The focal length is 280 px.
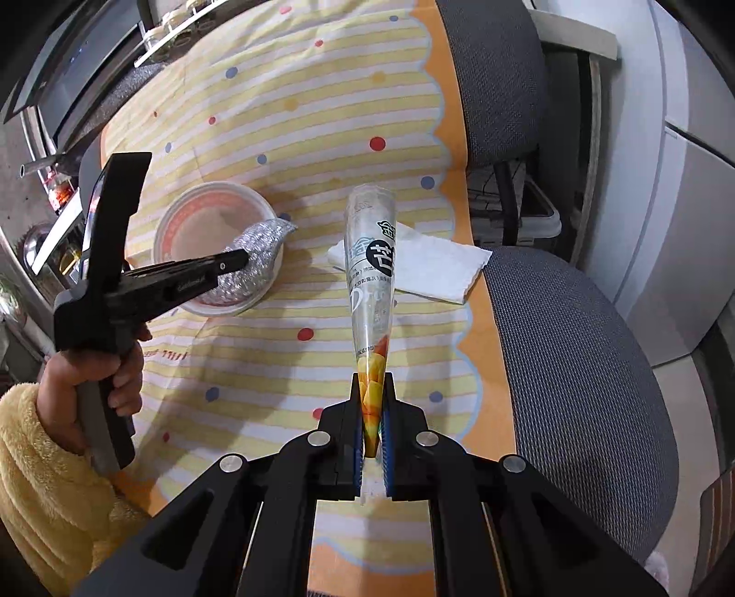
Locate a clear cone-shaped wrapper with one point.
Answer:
(371,276)

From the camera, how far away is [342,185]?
28.2 centimetres

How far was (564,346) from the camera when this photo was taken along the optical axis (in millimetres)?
170

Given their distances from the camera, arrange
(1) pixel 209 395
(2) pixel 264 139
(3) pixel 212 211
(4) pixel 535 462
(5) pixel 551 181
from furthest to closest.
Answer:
(5) pixel 551 181, (3) pixel 212 211, (2) pixel 264 139, (1) pixel 209 395, (4) pixel 535 462

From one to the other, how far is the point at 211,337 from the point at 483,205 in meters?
0.488

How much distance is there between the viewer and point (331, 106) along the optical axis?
22.1 centimetres

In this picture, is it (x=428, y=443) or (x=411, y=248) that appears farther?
(x=411, y=248)

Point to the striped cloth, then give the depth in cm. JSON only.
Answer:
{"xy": [285, 115], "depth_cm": 22.6}

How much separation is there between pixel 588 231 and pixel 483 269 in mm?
441

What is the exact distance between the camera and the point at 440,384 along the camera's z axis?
0.595ft

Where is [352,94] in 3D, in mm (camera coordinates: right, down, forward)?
(-17, -211, 213)

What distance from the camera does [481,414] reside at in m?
0.158

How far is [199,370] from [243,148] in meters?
0.236

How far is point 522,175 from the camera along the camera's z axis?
54.3cm

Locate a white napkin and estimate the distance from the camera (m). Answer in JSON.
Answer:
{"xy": [437, 267], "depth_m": 0.262}

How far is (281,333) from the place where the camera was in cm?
24.9

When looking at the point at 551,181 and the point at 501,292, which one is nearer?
the point at 501,292

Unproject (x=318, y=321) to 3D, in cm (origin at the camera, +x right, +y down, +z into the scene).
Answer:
(-4.7, 0.7, 25.4)

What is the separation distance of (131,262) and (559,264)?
66.8 cm

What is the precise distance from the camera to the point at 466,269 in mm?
250
